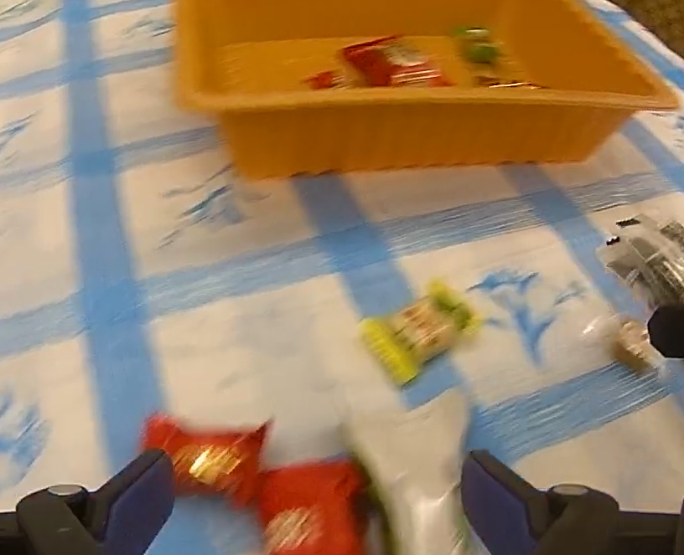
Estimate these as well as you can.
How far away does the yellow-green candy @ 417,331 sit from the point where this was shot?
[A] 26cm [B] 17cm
[A]
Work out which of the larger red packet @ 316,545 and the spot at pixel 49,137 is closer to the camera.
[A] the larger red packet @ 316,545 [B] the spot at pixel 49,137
[A]
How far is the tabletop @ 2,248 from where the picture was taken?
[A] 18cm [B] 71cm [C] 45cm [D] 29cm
[D]
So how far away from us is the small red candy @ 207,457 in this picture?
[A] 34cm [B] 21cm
[B]
